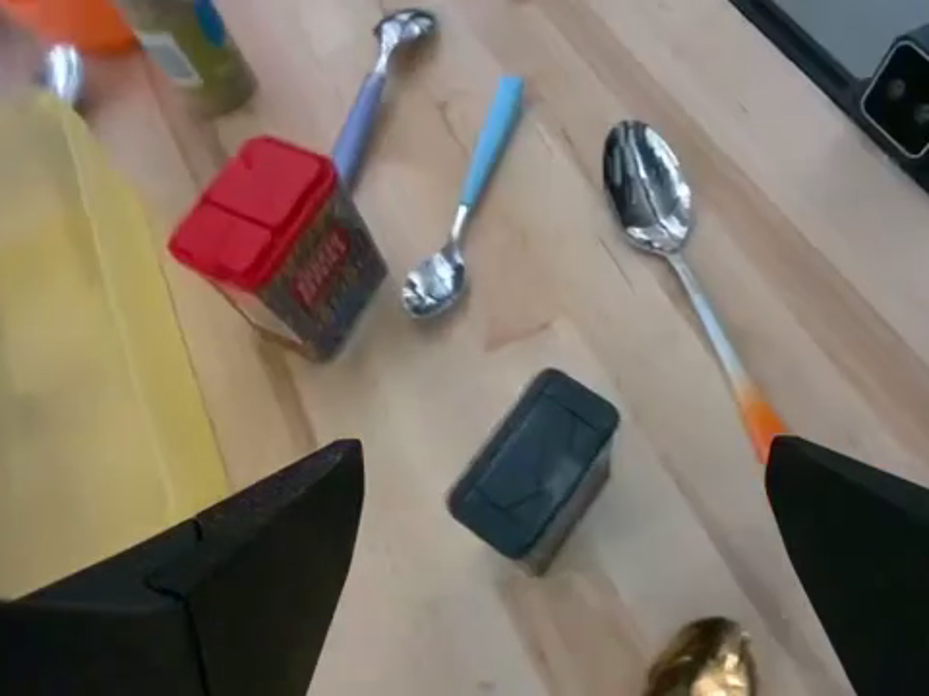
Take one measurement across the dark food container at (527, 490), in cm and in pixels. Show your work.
Real span ~ 5.6 cm
Edges: (489, 543), (591, 392)
Apparent span = sqrt((591 - 489)**2 + (543 - 392)**2) = 182 px
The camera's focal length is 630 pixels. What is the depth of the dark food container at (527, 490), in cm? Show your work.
Depth = focal length * real span / apparent span = 630 * 5.6 / 182 = 19.4 cm
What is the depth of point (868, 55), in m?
0.384
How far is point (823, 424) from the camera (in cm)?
27.1
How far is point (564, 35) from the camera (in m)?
0.379
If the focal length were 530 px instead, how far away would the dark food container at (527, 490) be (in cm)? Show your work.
Depth = focal length * real span / apparent span = 530 * 5.6 / 182 = 16.3 cm
